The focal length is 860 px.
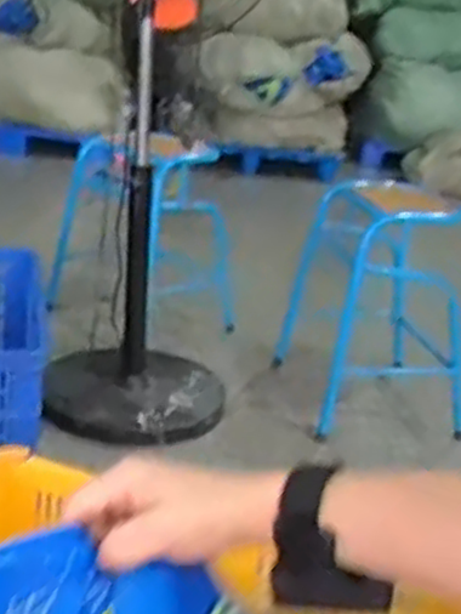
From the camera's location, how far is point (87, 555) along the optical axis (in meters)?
0.484

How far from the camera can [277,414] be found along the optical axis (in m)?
1.843

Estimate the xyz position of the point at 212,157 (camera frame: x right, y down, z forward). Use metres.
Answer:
(-0.047, -0.398, 2.275)

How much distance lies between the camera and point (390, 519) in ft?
1.405

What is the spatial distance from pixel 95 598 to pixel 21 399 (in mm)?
1000

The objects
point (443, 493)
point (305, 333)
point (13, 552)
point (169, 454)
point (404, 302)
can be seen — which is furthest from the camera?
point (305, 333)

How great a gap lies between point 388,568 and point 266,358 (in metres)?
2.072

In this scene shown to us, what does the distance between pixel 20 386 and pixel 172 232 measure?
0.908m

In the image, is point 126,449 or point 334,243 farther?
point 334,243

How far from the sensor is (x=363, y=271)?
189.8 cm

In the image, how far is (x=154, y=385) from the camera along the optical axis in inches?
75.11

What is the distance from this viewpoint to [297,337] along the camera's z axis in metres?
2.220

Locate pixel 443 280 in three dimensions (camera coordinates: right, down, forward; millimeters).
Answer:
(475, -58, 1915)

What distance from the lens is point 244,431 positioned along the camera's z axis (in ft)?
6.072

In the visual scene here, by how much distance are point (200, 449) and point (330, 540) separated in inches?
55.06

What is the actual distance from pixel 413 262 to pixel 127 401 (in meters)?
0.700

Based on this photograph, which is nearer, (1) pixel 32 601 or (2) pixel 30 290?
(1) pixel 32 601

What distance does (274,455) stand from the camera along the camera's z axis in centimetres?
184.1

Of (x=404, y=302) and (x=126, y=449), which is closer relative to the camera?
(x=126, y=449)

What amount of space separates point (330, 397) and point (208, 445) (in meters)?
0.304

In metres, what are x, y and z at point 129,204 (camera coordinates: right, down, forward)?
(-0.214, -0.216, 1.811)

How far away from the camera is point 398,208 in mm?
1891

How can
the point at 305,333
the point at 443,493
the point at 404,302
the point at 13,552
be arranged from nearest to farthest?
the point at 443,493 < the point at 13,552 < the point at 404,302 < the point at 305,333
